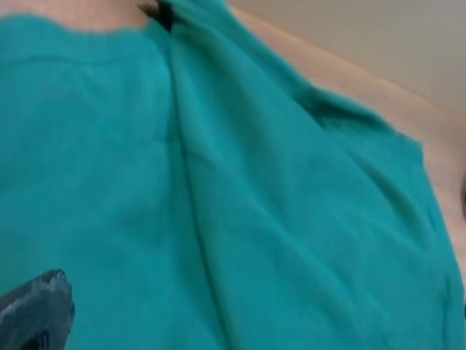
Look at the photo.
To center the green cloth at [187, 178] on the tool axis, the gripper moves 6 centimeters left and 8 centimeters down.
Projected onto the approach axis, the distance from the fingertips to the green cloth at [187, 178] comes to 18 centimeters.
